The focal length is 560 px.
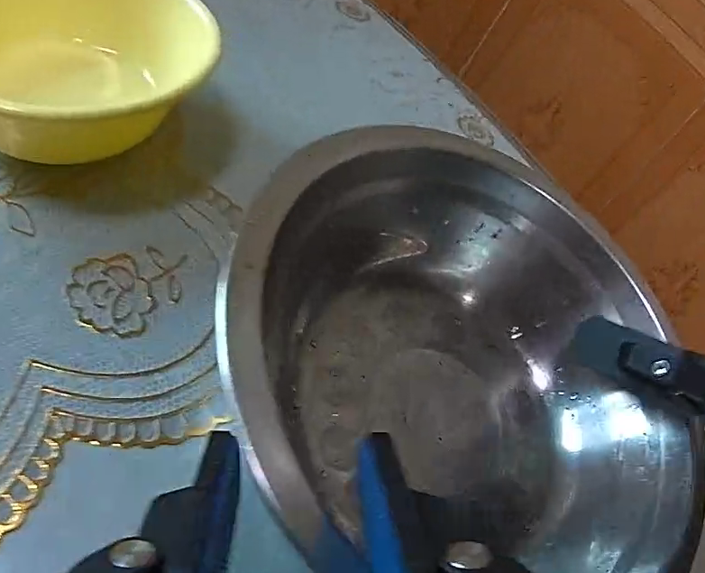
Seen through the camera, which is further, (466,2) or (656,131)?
(466,2)

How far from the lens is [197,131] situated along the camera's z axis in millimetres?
227

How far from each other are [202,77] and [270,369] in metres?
0.112

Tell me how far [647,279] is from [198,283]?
0.956 meters

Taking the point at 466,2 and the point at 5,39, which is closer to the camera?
the point at 5,39

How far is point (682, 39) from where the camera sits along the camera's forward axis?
0.736 m

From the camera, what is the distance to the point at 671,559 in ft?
0.448

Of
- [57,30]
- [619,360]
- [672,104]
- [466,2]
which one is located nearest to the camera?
[619,360]

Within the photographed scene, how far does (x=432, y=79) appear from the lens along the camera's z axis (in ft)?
1.113

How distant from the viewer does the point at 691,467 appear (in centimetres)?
15.5

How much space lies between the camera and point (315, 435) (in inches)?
6.23

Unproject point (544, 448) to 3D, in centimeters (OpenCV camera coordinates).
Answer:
(7.1, 5.9, 18.9)

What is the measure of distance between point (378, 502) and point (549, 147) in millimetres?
1020

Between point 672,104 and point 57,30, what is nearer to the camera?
point 57,30

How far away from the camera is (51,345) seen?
151 millimetres

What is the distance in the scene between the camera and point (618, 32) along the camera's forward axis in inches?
31.95

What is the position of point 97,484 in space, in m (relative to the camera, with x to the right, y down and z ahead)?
(-0.070, 0.055, 0.135)

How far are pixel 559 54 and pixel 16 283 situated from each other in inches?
39.10

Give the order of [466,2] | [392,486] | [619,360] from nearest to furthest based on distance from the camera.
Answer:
[392,486] → [619,360] → [466,2]

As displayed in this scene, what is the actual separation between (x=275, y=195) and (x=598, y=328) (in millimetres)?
123

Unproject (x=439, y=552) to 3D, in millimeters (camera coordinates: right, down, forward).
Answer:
(15, 42, 80)

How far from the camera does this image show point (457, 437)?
0.182 meters

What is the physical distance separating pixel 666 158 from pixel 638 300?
0.800m
